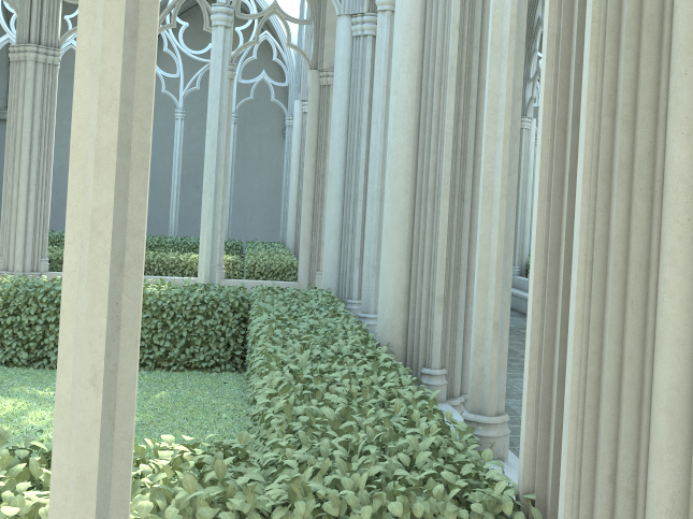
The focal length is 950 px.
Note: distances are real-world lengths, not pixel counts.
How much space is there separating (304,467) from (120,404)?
3.46 ft

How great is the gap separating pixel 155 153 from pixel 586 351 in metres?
26.0

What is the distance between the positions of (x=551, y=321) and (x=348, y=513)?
0.95 meters

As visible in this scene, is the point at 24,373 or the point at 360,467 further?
the point at 24,373

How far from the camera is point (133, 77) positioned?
2529mm

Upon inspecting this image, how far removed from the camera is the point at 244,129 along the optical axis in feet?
91.9

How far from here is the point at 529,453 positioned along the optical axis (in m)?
3.16

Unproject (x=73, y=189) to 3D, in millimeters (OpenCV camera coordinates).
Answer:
(-710, -184, 2553)

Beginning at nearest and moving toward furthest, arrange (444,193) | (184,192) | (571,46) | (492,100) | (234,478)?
(571,46)
(234,478)
(492,100)
(444,193)
(184,192)

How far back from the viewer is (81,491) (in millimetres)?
2536

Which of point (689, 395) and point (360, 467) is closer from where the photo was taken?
point (689, 395)

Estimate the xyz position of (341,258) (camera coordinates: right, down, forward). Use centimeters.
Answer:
(-6, -2, 1103)

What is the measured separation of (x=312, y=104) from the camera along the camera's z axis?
50.9 ft

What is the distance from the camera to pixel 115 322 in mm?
2549

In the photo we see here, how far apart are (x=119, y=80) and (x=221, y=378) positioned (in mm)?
7352

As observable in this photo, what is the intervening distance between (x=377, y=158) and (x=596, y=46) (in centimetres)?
675

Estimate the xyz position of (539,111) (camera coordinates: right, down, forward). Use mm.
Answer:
(647, -496, 3134)

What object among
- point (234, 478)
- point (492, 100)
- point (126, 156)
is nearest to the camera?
point (126, 156)

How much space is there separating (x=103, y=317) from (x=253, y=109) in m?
26.0

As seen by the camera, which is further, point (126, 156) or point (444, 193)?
point (444, 193)

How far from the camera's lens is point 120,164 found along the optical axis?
2.51 meters

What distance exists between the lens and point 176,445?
3.76 metres

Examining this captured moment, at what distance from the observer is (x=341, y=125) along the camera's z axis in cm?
1096
